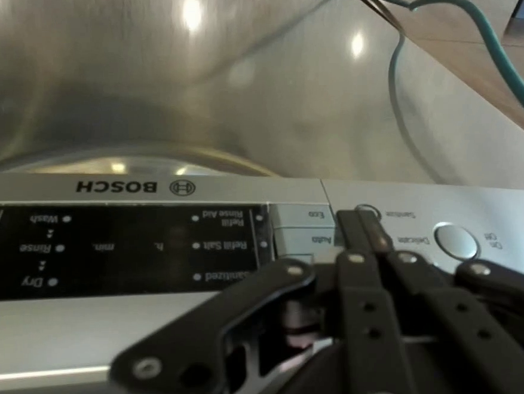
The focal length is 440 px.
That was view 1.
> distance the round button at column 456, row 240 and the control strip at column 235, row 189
0.108 m
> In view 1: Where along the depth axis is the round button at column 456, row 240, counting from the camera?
0.207 m
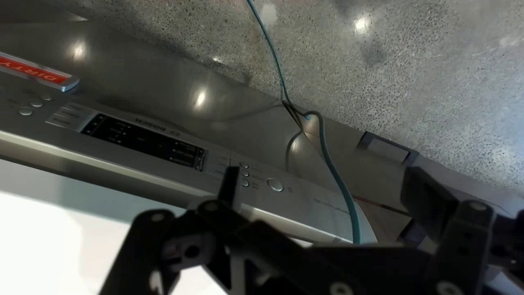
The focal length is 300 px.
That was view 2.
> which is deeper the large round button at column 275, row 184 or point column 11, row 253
the large round button at column 275, row 184
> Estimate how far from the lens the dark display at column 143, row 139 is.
0.316 m
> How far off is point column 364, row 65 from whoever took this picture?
1.067 m
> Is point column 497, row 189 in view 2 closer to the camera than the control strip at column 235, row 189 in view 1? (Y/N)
N
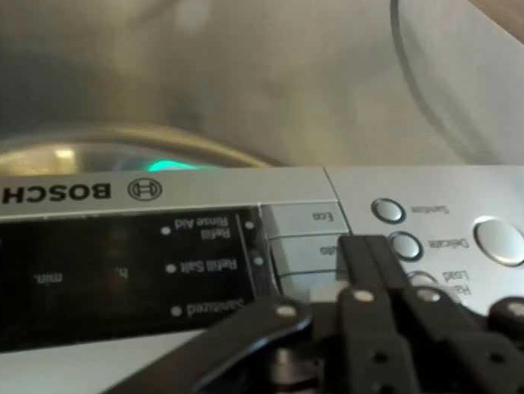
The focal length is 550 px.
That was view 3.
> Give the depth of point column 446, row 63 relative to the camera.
0.359 m
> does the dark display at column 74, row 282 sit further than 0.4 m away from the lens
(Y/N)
N
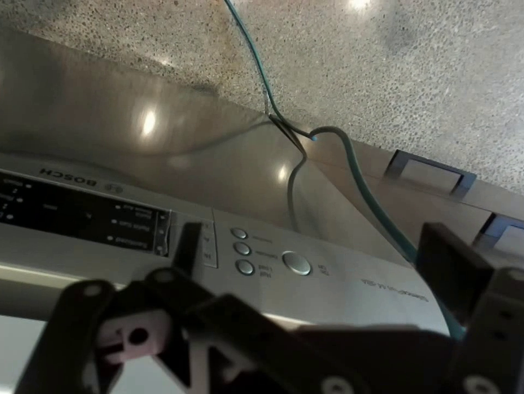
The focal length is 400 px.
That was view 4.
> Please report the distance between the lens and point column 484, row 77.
1.077 m
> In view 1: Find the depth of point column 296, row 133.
0.303 m
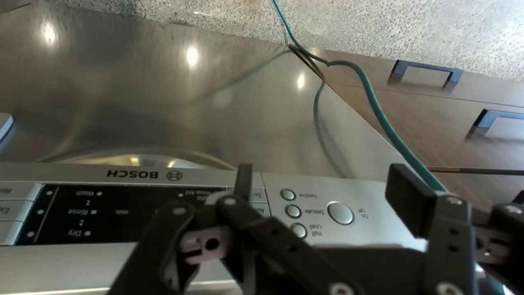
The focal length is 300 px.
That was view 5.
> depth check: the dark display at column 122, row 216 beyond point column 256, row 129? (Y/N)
N
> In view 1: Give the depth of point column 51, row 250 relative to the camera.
0.171 m
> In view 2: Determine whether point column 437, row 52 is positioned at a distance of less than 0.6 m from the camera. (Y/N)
N
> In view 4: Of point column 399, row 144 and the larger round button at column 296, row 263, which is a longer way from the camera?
point column 399, row 144
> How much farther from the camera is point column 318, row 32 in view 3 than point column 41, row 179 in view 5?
0.174 m
